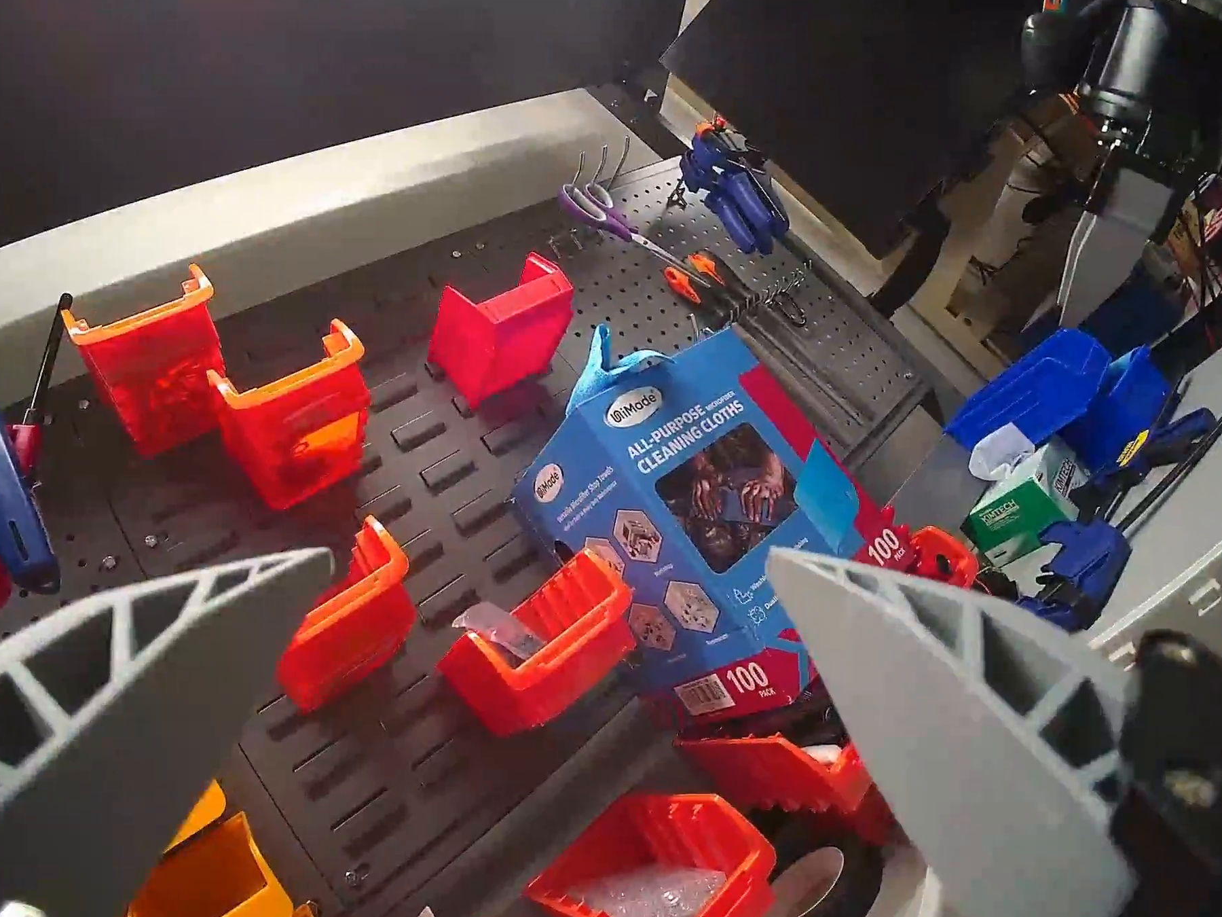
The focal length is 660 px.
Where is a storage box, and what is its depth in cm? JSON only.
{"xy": [671, 474], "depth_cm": 45.1}
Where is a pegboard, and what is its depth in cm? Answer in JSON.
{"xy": [381, 782], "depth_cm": 46.6}
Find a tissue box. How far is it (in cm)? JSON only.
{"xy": [1009, 521], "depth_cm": 70.6}
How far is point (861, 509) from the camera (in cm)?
50.0
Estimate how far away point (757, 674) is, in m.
0.41
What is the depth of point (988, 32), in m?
0.65
